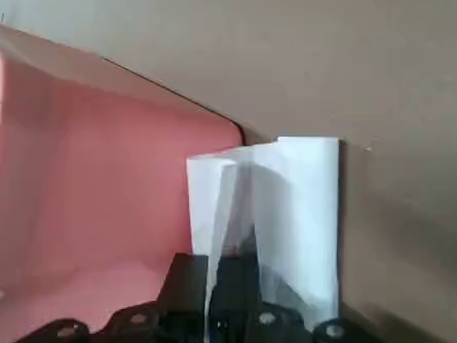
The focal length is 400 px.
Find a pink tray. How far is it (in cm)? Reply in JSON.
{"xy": [56, 208], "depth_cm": 13.3}
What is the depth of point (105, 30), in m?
0.336
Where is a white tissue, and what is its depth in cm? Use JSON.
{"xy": [277, 186], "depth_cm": 16.1}
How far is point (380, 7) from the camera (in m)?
0.141
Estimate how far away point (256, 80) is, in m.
0.187
